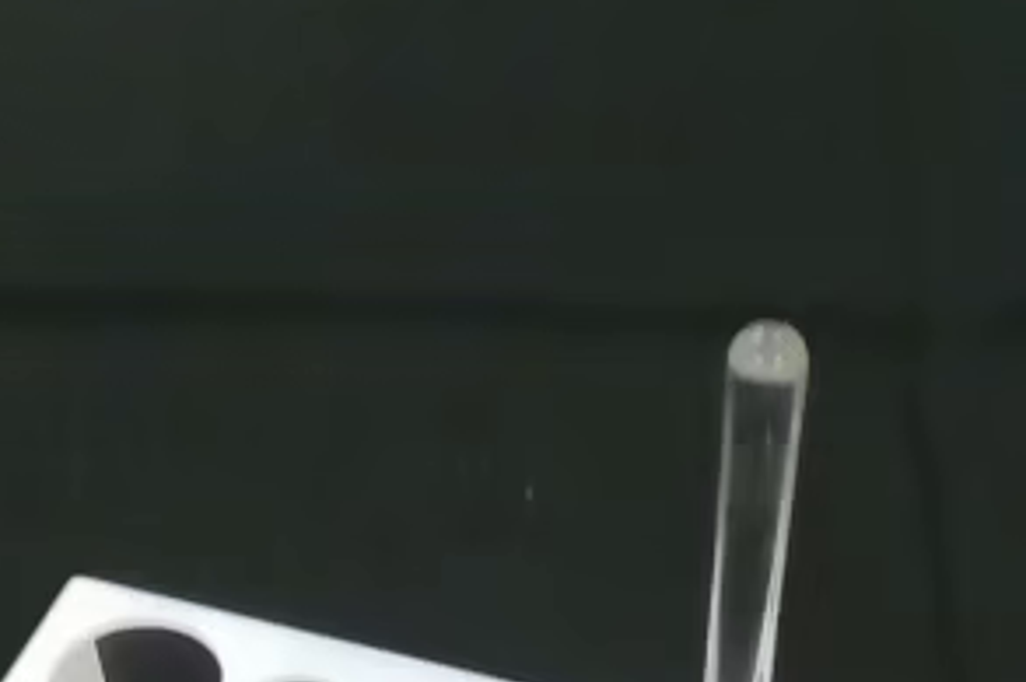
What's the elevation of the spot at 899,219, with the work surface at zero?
roughly 0.0 cm

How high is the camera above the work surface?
roughly 38.2 cm

